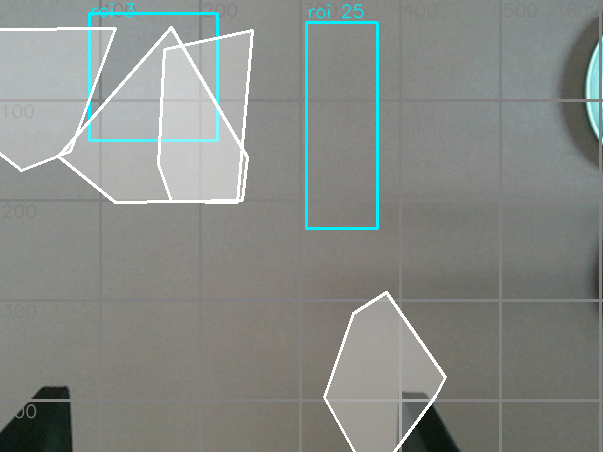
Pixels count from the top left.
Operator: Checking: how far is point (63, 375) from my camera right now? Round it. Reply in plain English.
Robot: The range from the camera to point (63, 375) is 0.63 m.
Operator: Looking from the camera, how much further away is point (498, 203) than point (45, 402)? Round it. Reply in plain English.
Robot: Point (498, 203) is more remote from the camera than point (45, 402) by 0.48 m.
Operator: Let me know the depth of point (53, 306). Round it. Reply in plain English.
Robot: From where the picture was taken, point (53, 306) is about 0.61 m away.
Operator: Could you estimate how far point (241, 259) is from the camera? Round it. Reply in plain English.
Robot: The distance between the lens and point (241, 259) is 0.62 m.
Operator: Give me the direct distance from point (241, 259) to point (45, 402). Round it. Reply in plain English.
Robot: Taking depth into account, point (241, 259) and point (45, 402) are 0.48 m apart.
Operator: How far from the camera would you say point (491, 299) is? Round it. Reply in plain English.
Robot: Point (491, 299) appears at a camera distance of 0.64 m.
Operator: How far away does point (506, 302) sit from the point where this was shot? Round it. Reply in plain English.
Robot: The distance between the lens and point (506, 302) is 0.64 m.
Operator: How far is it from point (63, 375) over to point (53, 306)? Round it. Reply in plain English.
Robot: Point (63, 375) and point (53, 306) sit about 0.08 m from each other.
